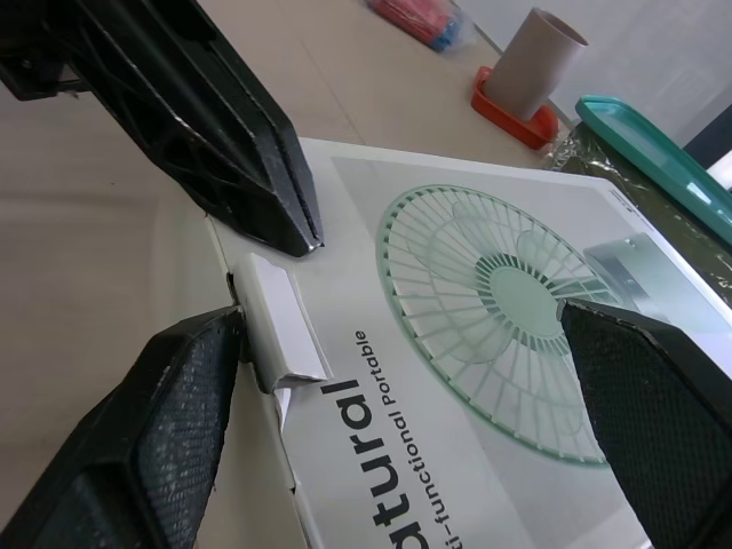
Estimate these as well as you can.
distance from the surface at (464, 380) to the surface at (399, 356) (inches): 0.7
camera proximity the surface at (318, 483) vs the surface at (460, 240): surface at (318, 483)
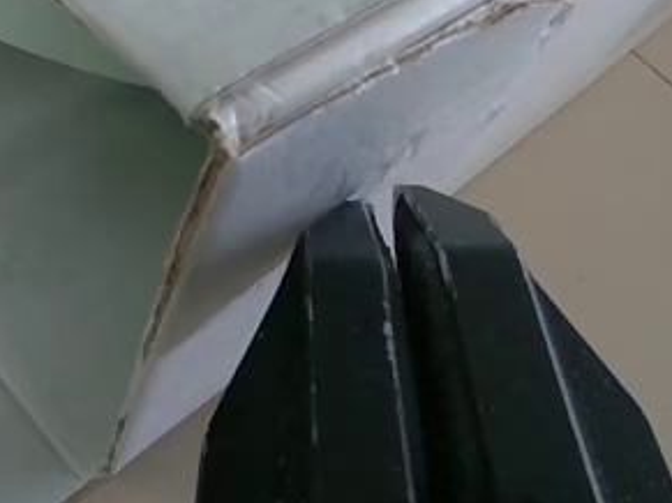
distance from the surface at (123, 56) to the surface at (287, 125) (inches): 0.5
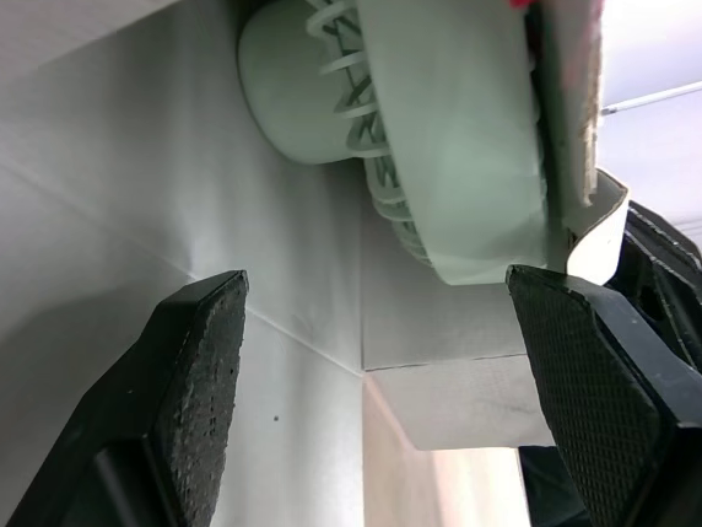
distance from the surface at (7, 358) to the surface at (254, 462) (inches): 2.5
